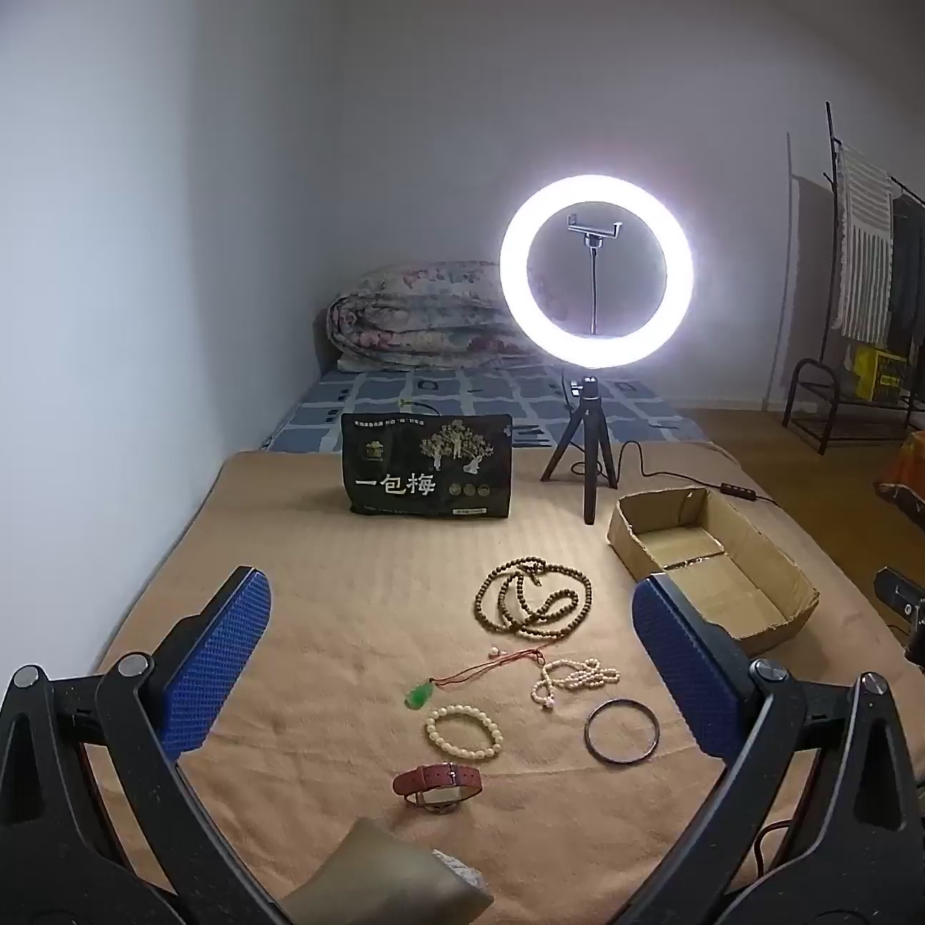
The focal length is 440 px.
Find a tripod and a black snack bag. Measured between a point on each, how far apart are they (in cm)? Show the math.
Tripod: pixel (595, 285), depth ≈ 51.8 cm
Black snack bag: pixel (428, 467), depth ≈ 59.5 cm
Offset across the image ≈ 32.1 cm
Depth offset = 59.5 - 51.8 = 7.7 cm
Total distance = √(offset across the image² + depth offset²) = √(32.1² + 7.7²) = 33.0 cm
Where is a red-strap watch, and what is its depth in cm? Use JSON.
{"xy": [439, 785], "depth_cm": 23.1}
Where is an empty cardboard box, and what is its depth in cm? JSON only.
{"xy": [759, 563], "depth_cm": 43.0}
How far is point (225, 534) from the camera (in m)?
0.55
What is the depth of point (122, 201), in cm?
36.6
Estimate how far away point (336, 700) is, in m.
0.34
